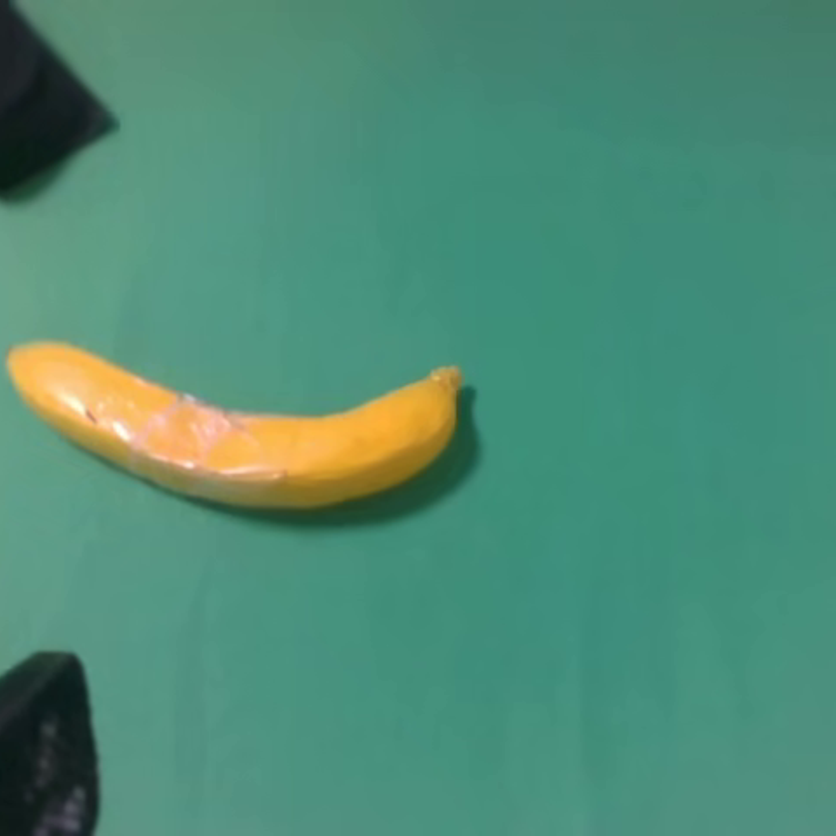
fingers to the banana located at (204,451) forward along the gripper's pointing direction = 0.264 m
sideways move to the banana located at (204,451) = 0.089 m left
